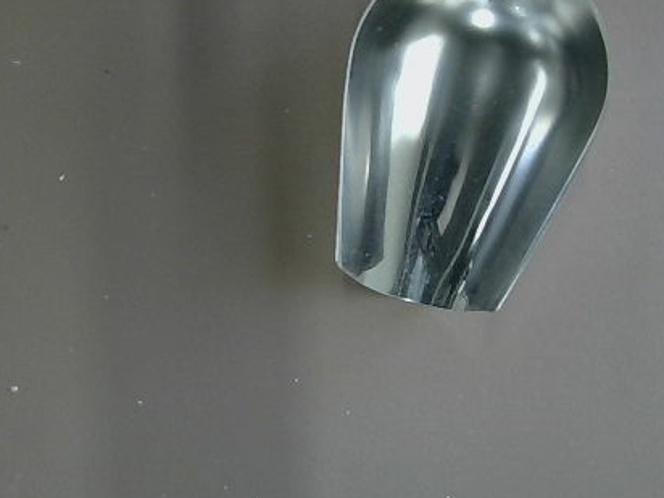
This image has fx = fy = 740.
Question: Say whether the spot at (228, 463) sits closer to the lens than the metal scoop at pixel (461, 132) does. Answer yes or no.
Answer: no

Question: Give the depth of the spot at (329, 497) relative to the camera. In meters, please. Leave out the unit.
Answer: 0.346

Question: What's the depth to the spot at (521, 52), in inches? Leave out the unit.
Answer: 11.1

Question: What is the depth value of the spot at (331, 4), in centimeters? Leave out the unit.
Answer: 31.3

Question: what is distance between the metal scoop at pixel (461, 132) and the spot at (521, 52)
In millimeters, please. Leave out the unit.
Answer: 39

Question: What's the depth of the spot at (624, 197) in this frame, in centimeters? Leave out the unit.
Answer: 31.2

